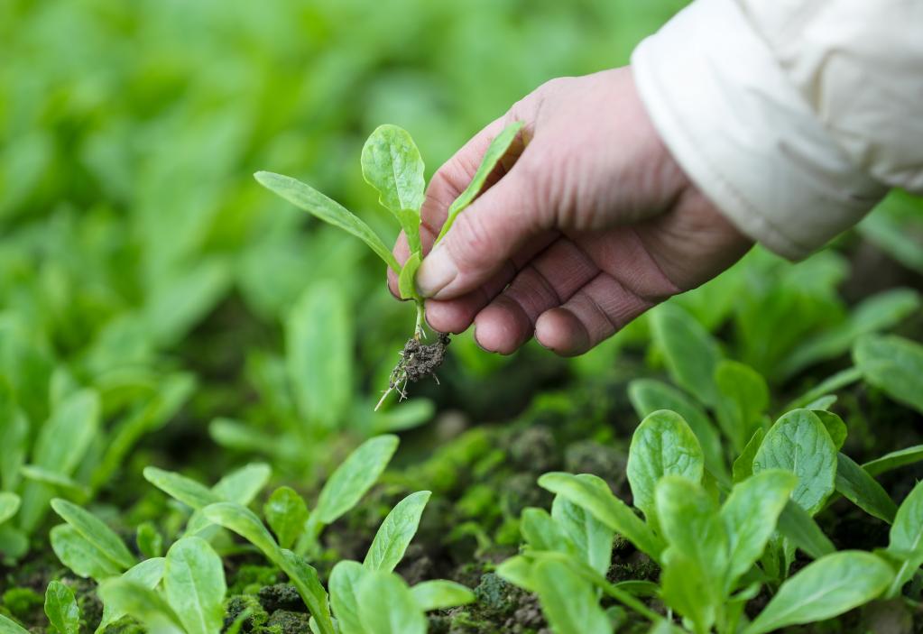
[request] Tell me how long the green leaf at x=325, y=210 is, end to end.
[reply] Around 5.8cm long.
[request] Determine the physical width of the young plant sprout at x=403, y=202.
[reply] Around 7.7cm across.
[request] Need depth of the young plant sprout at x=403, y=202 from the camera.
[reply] It's roughly 52.1cm from the lens.
